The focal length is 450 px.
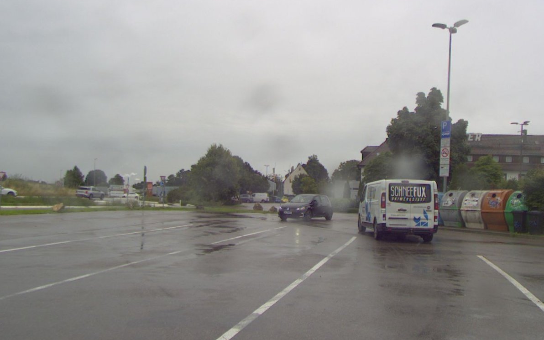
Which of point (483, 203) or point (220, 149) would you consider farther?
point (220, 149)

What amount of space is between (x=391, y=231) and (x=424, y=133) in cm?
1332

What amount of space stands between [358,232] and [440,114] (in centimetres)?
1328

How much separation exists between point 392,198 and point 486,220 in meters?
8.23

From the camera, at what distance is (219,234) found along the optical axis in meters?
14.2

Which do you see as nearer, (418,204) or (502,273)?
(502,273)

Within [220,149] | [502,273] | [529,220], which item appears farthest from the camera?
[220,149]

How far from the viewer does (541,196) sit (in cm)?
1772

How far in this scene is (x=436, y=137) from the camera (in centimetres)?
2404

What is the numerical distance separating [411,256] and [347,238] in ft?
6.67

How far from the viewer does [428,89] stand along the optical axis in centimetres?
2795

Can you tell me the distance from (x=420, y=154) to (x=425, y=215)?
1270cm

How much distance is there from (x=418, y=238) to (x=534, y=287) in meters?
7.12

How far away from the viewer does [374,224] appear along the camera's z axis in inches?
576

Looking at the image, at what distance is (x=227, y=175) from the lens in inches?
1536

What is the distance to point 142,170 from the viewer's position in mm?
30822

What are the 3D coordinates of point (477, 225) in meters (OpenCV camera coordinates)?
(8.97, 2.35, 19.64)

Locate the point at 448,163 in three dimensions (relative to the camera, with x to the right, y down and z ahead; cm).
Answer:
(1026, -34, 2619)

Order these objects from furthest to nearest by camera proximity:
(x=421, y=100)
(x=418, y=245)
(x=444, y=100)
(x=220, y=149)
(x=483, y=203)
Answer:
(x=220, y=149) → (x=421, y=100) → (x=444, y=100) → (x=483, y=203) → (x=418, y=245)

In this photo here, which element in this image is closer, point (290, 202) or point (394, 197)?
point (394, 197)

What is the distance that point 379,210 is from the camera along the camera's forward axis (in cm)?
1399

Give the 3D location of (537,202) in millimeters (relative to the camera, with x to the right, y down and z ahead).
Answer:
(10441, 1243, 17689)

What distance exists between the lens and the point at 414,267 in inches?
545
